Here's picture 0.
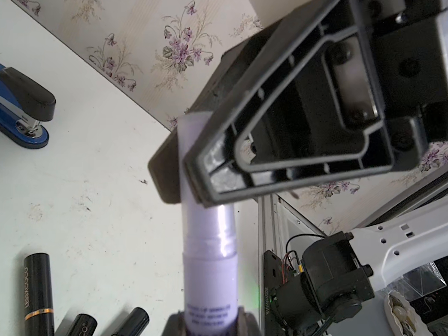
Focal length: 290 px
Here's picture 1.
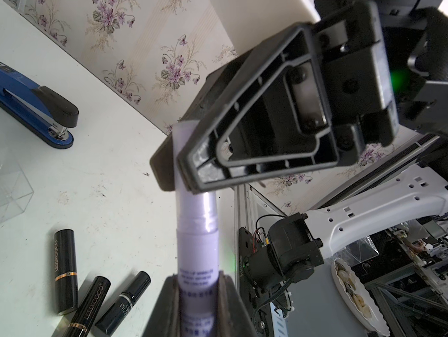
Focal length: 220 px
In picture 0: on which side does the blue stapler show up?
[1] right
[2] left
2
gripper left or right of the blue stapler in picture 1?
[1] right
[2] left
1
